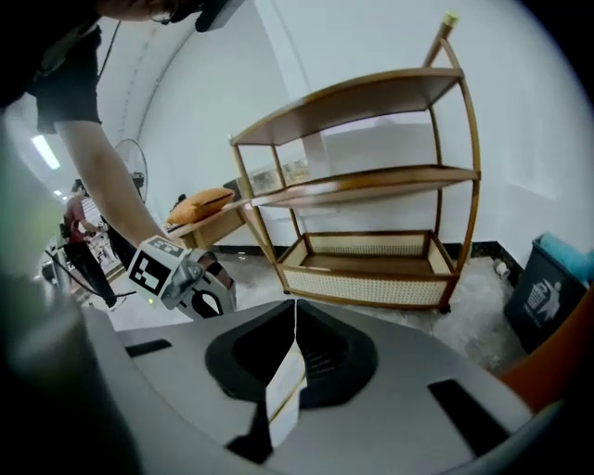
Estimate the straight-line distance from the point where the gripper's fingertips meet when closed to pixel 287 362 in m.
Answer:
0.46

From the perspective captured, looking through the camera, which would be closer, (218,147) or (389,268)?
(389,268)

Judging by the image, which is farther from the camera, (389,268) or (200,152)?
(200,152)

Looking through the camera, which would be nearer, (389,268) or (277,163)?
(389,268)

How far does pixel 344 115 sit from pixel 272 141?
29.6 centimetres

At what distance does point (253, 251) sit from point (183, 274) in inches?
38.96

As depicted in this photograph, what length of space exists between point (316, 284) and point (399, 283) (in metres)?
0.29

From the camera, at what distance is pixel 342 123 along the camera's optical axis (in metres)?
0.46

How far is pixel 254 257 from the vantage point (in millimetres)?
1104

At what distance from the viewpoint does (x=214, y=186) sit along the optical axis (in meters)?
1.23

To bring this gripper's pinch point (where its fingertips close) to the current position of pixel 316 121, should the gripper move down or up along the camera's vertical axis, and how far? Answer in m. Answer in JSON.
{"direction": "up", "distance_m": 0.430}

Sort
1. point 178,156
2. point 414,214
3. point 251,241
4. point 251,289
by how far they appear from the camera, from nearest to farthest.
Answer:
point 414,214, point 251,289, point 251,241, point 178,156

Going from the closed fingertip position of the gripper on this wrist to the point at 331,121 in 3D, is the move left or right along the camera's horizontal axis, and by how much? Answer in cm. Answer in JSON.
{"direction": "right", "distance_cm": 13.1}

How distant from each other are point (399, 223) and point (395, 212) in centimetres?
5.4

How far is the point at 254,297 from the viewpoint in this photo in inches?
27.36

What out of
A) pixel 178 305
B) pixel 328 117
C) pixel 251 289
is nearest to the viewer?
pixel 178 305

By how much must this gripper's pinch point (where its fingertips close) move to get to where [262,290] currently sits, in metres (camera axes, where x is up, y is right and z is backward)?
(-0.260, -0.187, -0.621)

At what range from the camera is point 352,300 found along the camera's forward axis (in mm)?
474

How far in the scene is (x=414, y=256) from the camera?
561 millimetres

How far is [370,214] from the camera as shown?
61.0 cm

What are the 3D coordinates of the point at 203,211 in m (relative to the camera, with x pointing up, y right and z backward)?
(0.095, -0.391, -0.520)

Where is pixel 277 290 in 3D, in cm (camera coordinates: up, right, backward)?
(-30.0, -10.3, -70.4)

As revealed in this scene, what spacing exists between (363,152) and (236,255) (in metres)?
1.23

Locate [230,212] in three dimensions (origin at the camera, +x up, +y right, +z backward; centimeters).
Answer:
(11.4, -36.6, -72.3)

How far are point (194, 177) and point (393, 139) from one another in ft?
5.87

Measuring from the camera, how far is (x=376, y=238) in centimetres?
62.2

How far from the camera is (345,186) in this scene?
30.7 centimetres
